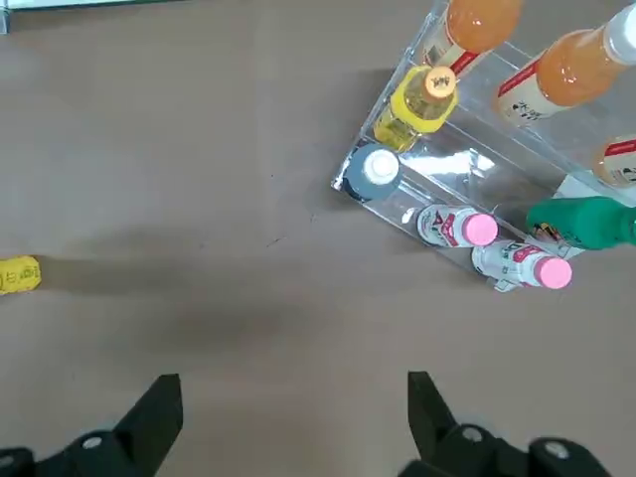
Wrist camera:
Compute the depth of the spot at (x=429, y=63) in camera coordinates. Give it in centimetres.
42.5
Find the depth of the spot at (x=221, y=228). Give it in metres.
0.667
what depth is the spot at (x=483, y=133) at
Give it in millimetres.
578
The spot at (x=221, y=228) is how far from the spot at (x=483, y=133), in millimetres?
450
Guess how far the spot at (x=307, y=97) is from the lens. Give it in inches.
25.5
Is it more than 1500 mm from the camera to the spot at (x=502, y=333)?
No
